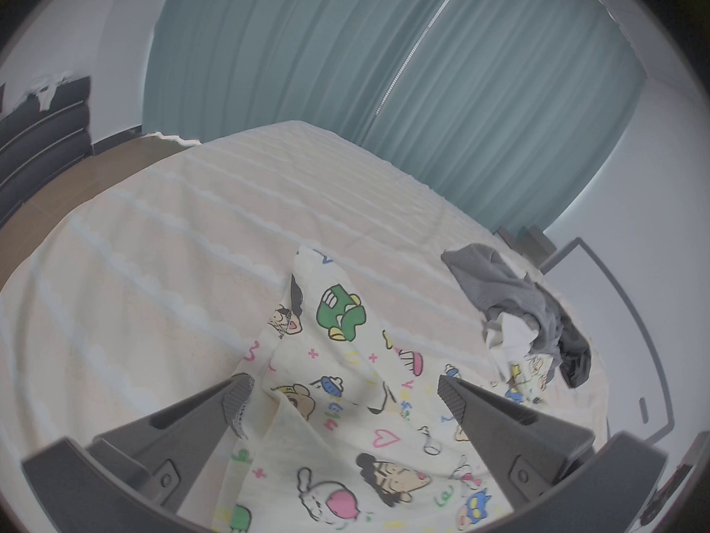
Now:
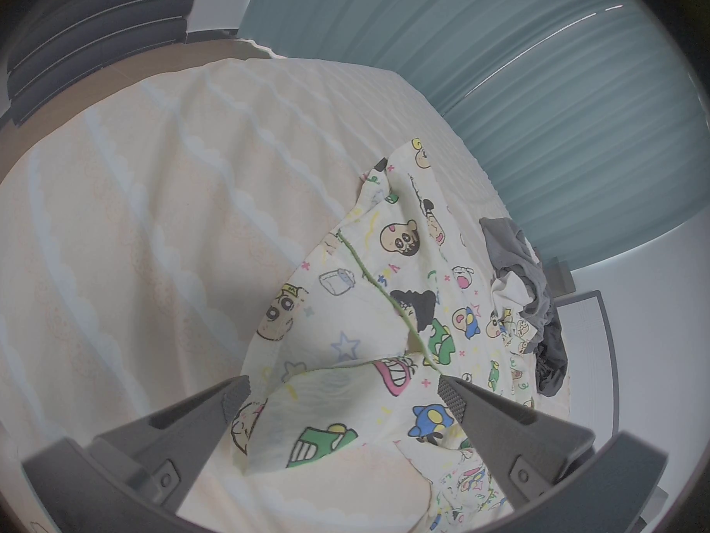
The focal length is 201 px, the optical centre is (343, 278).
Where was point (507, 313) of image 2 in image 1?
[515, 371]
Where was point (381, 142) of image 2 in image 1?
[275, 239]
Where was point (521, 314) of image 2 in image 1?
[530, 353]
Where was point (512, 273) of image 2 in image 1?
[504, 315]
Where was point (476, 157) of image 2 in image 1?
[409, 169]
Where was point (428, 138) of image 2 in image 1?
[348, 186]
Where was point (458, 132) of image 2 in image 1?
[383, 153]
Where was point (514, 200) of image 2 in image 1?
[463, 194]
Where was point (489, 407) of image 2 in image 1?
on the gripper
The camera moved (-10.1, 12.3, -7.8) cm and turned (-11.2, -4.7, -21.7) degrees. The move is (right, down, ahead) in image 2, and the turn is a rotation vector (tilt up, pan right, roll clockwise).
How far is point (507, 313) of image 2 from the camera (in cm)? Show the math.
Match in image 1: (515, 371)
Lens distortion: too large to triangulate
Depth ≈ 33.2 cm
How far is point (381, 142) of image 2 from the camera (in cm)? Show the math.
Match in image 1: (275, 239)
Lens distortion: too large to triangulate
Depth ≈ 30.0 cm
